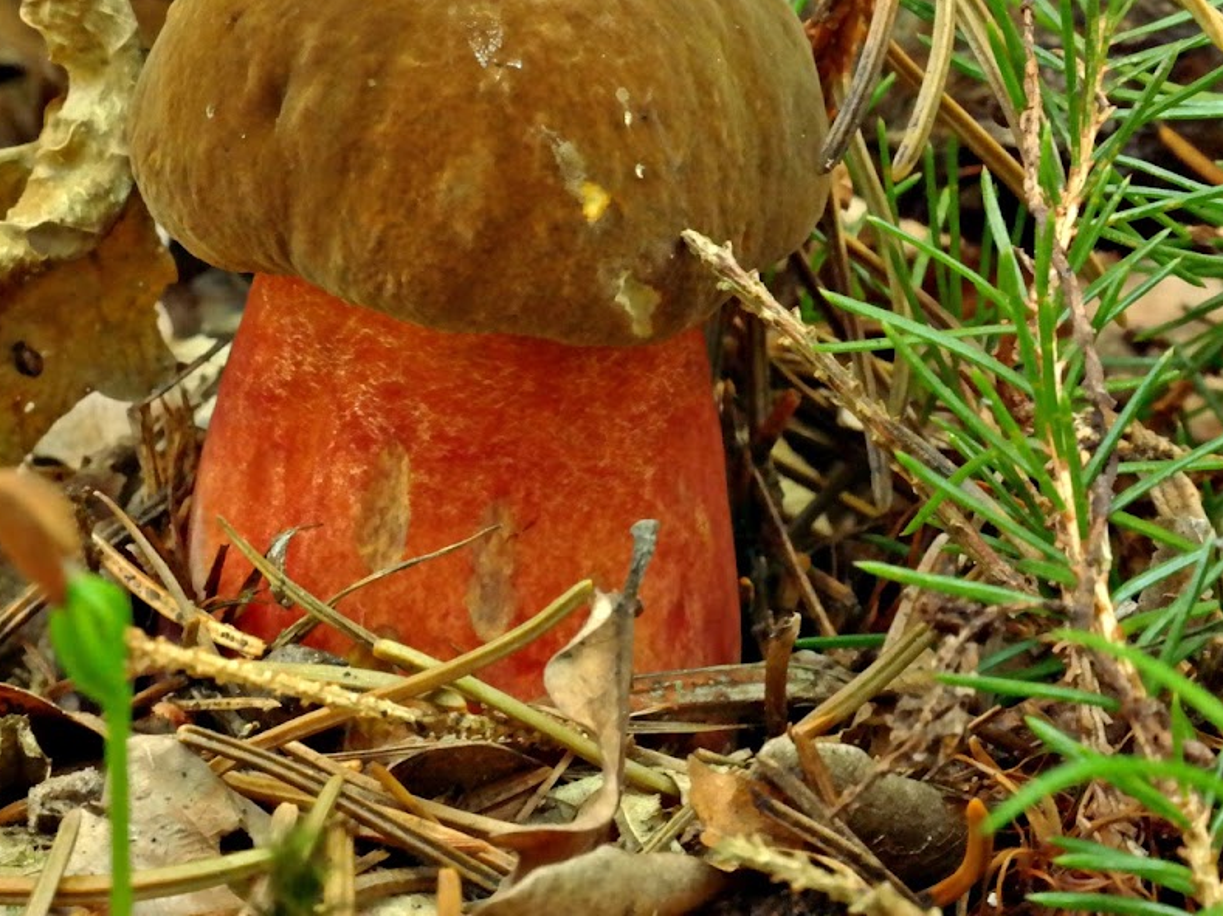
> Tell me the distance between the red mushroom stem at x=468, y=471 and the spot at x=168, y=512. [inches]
Approximately 1.9 in.
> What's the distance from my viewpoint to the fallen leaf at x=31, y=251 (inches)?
Depth: 12.3 in.
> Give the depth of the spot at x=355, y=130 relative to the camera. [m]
Looks like 0.263 m.
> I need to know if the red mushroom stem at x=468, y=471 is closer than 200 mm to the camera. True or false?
false
